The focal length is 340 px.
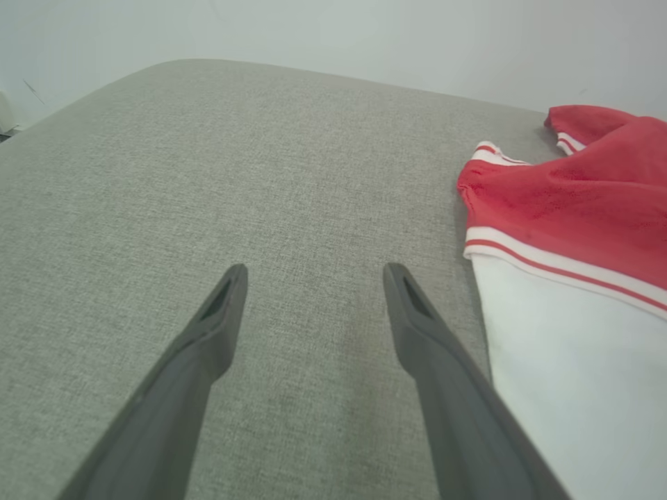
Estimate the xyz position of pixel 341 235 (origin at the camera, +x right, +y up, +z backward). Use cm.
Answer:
(0.4, 0.8, -18.6)

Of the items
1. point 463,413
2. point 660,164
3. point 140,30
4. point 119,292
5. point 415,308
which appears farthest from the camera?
point 140,30

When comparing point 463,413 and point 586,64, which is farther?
point 586,64

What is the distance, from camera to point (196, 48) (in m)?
0.567

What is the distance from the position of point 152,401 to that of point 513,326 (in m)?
0.148

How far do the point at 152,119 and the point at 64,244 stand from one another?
0.458 feet

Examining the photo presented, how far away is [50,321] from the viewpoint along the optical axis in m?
0.139

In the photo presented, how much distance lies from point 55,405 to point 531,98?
661 mm

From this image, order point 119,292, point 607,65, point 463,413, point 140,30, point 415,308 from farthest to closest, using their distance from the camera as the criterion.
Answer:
point 140,30
point 607,65
point 119,292
point 415,308
point 463,413

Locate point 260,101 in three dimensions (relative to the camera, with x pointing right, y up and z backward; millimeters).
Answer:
(-64, 130, -297)

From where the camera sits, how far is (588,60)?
1.636ft

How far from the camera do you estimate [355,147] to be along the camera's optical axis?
0.249m

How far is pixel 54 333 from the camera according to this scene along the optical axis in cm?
13.7

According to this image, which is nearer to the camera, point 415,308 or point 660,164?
point 415,308

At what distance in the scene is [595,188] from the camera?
18.2cm

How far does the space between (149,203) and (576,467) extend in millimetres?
235

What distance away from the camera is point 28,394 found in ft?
0.398

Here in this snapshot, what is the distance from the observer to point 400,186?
0.220m

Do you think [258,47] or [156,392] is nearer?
[156,392]

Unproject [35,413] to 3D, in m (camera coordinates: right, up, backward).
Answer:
(-0.116, -0.064, -0.118)

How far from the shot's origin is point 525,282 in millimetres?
169

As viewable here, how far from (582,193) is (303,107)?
0.694 feet

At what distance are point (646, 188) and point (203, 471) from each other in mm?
242
